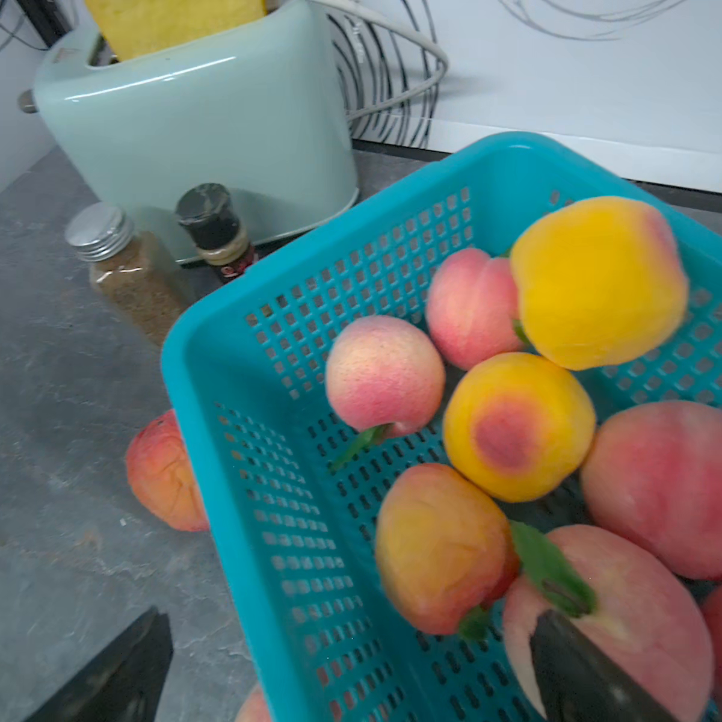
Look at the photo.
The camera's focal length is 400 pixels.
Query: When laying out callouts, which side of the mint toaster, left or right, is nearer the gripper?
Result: right
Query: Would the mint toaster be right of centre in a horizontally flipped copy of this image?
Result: yes
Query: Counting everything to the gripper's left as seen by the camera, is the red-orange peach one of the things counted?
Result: yes
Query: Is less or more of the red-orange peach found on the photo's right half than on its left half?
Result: less
